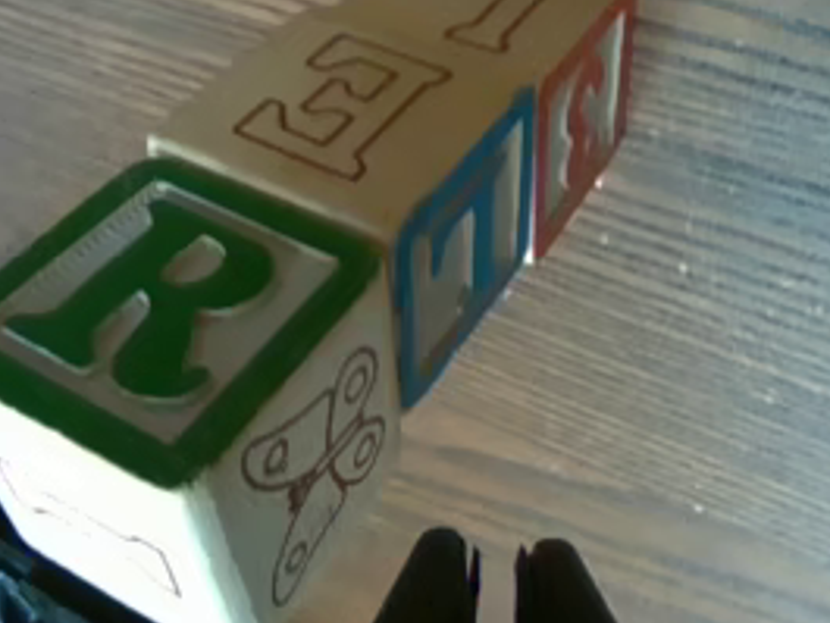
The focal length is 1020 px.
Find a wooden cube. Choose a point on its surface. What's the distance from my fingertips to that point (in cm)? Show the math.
Where the fingertips would meet: at (521, 587), depth ~ 9.5 cm
Wooden cube: at (161, 364), depth ~ 8.4 cm
Ahead = object depth - fingertip depth = 8.4 - 9.5 = -1.1 cm
Right of the fingertips ~ -3.0 cm
Down from the fingertips ~ -2.2 cm
Total distance = sqrt(ahead**2 + right**2 + down**2) = sqrt((-1.1)**2 + (-3.0)**2 + (-2.2)**2) = 3.9 cm
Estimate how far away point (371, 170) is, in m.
0.10
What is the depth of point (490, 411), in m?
0.22
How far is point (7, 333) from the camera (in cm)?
8.5
